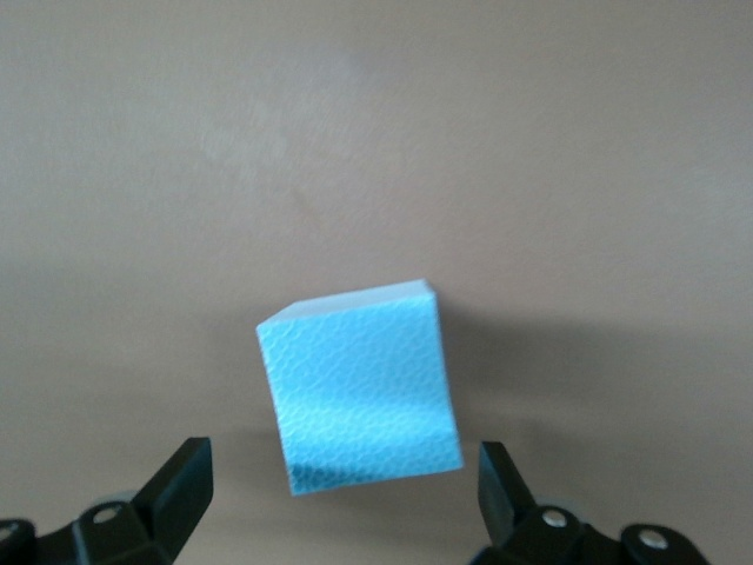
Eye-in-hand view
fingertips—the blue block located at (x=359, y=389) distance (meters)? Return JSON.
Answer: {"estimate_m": 0.030}
